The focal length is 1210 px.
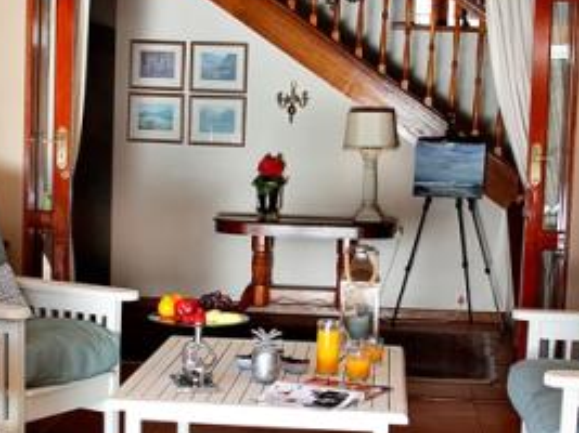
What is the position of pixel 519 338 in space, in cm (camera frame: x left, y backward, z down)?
(-107, -565, 57)

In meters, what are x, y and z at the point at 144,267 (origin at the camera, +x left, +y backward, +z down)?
(0.94, -7.79, 0.33)

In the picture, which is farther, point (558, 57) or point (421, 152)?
point (421, 152)

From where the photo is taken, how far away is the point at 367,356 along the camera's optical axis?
3883 mm

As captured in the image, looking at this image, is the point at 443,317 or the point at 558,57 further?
the point at 443,317

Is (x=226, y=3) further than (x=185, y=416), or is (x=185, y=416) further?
(x=226, y=3)

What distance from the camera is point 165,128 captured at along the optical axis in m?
7.71

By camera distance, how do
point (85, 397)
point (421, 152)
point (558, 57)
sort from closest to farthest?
1. point (85, 397)
2. point (558, 57)
3. point (421, 152)

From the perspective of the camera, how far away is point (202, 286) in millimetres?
7794

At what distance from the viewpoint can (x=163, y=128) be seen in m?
7.71

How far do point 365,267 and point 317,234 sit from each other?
1936 millimetres

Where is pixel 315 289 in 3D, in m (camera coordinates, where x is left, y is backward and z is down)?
(-0.16, -7.69, 0.46)

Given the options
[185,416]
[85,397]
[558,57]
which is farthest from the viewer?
[558,57]

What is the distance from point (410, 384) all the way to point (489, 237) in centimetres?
200

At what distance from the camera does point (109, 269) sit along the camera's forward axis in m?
7.80

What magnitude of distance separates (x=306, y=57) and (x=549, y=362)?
3624mm

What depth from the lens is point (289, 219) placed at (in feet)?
22.0

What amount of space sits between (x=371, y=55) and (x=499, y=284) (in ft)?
5.34

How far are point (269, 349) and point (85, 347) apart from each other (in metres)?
0.94

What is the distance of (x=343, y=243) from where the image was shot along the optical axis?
694 cm

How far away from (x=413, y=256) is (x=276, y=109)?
126 centimetres

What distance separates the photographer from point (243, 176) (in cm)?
771

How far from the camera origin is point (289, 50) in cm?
747
